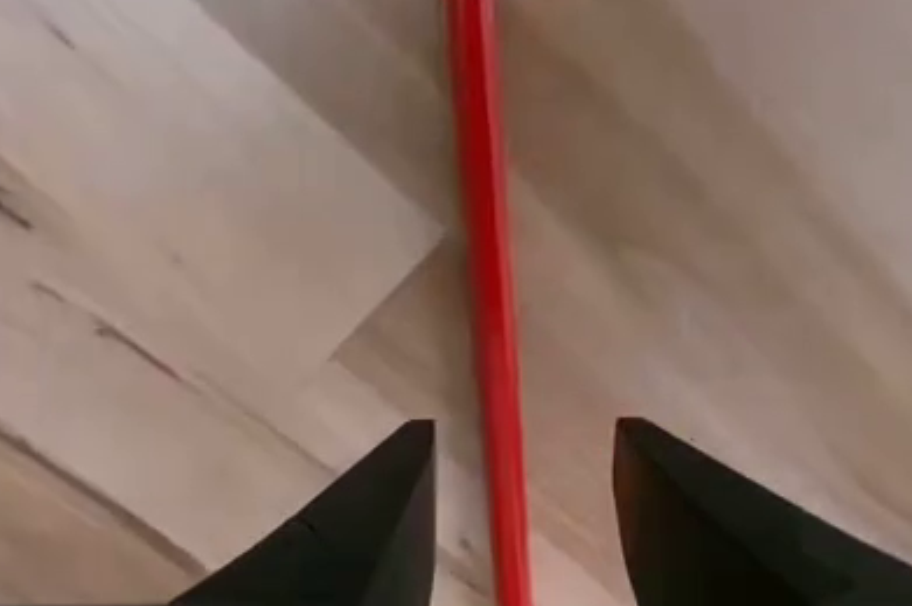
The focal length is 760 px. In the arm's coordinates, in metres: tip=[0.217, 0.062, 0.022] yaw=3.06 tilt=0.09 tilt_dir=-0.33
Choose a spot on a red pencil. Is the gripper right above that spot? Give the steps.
Red pencil: pixel (483, 227)
Where the gripper would land: (536, 366)
Offset right in the image: about -0.010 m
Offset up in the image: about 0.026 m
Image right, in the arm's axes = (cos(yaw), sin(yaw)) = (cos(3.06), sin(3.06)) = (-0.997, 0.082)
Image up, in the arm's axes = (-sin(yaw), cos(yaw)) = (-0.082, -0.997)
Move = offset right * image right + offset up * image up = -0.010 * (-0.997, 0.082) + 0.026 * (-0.082, -0.997) = (0.008, -0.027) m
Target = tip + move = (0.217, 0.062) + (0.008, -0.027) = (0.225, 0.035) m
Length of the move = sqrt(0.008^2 + (-0.027)^2) = 0.028 m
Lined up (within 0.02 m)? 0.028 >= 0.02, so no
